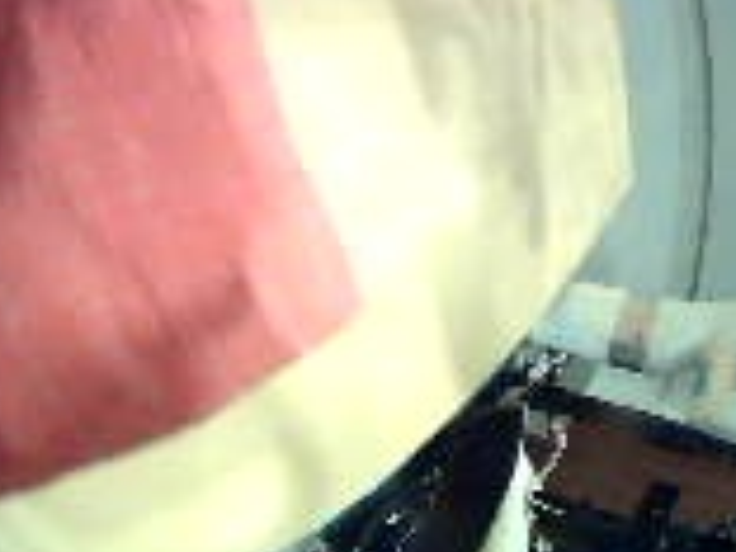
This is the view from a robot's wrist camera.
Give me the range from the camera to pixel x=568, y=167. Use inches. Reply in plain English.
In camera coordinates, pixel x=568, y=167 has a depth of 14.4 inches.
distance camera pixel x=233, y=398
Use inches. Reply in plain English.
Along the camera's viewing axis, pixel x=233, y=398 is 7.3 inches out.
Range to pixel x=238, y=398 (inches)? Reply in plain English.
The depth of pixel x=238, y=398 is 7.4 inches.
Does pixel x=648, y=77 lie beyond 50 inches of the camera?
No
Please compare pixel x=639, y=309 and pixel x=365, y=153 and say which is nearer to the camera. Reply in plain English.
Of pixel x=365, y=153 and pixel x=639, y=309, the one nearer the lens is pixel x=365, y=153.
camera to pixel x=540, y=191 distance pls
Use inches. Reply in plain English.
Relative to the camera, pixel x=540, y=191 sits at a depth of 13.0 inches.
